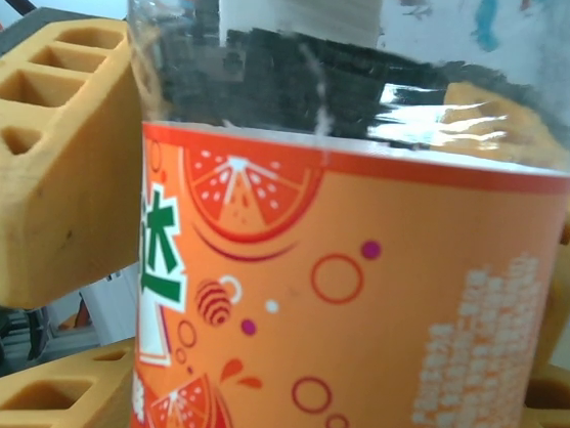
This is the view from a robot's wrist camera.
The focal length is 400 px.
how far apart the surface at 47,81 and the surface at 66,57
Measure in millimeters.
10
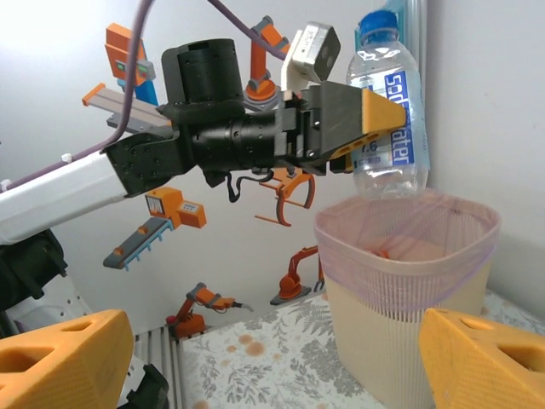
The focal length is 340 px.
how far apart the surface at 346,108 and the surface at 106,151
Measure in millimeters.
234
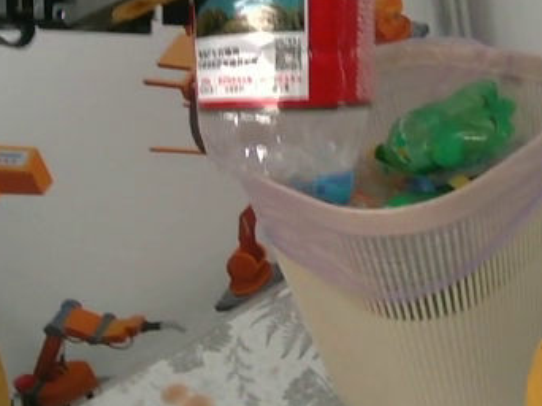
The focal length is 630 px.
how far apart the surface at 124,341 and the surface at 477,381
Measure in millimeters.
513
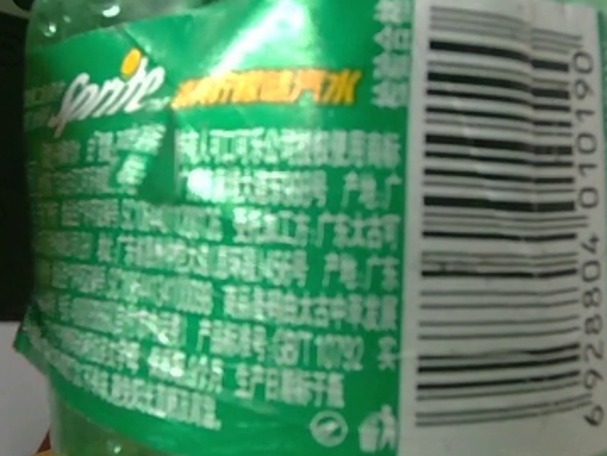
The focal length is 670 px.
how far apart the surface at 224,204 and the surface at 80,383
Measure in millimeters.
24
